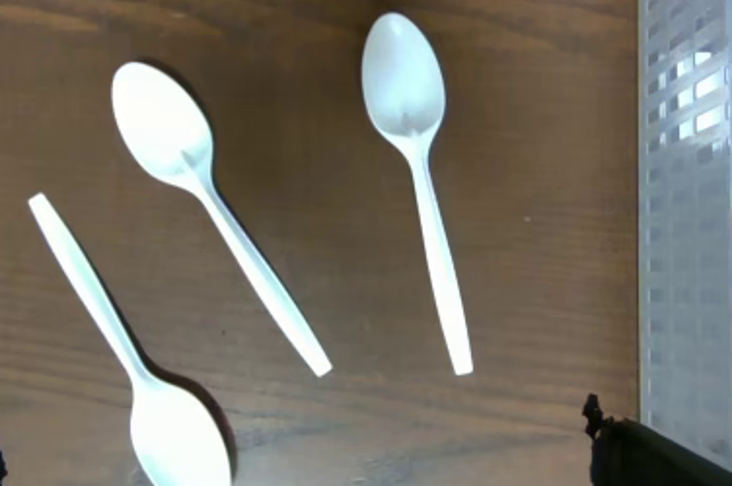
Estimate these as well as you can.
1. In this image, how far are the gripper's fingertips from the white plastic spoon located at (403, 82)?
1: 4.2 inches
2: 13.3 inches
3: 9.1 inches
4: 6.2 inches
3
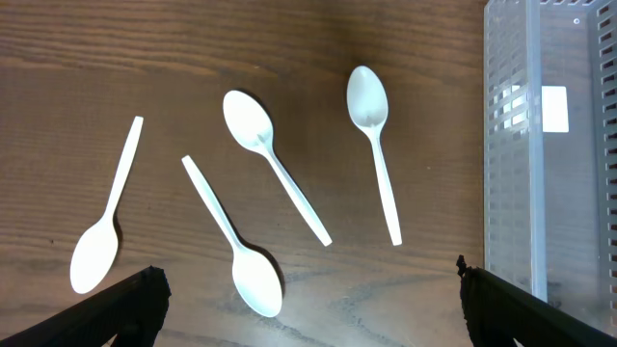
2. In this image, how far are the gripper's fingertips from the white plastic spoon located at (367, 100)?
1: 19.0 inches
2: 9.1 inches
2
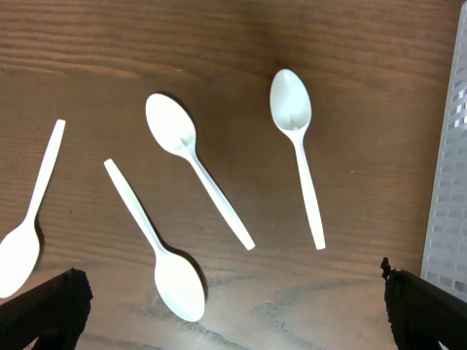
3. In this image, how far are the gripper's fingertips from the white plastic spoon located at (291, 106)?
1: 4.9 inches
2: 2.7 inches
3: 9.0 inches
3
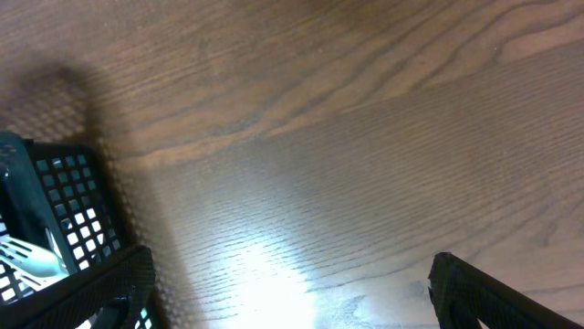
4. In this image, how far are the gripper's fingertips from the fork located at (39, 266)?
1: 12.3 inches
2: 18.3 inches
1
